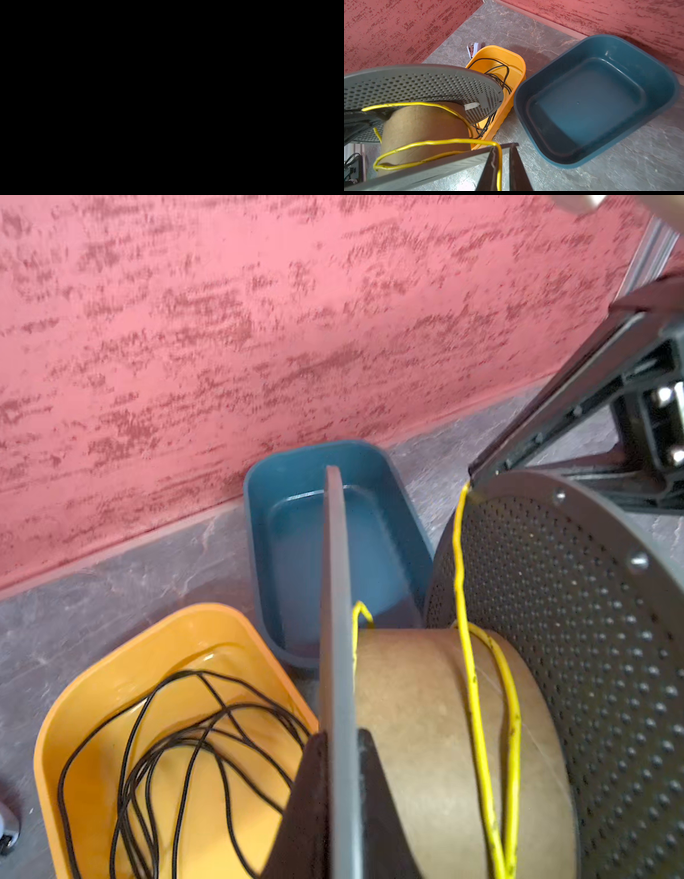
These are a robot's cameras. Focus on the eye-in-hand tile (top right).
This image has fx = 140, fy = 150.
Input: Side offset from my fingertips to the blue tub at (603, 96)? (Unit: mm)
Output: 216 mm right, approximately.
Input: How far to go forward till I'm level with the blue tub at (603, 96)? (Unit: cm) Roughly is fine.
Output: Something like 17 cm.
